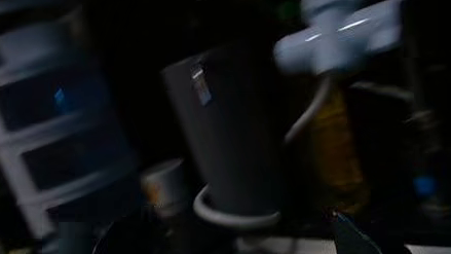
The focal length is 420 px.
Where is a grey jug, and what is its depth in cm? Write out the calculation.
Location: (232, 132)
Edges: (206, 51), (250, 229)
Apparent size = √((250 − 206)² + (229 − 51)²) = 183 px
Real size ≈ 21.8 cm
Depth = focal length × real size / apparent size = 420 × 21.8 / 183 = 50.0 cm
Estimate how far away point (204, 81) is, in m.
0.487
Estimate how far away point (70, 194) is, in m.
0.639
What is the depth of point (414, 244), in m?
0.404
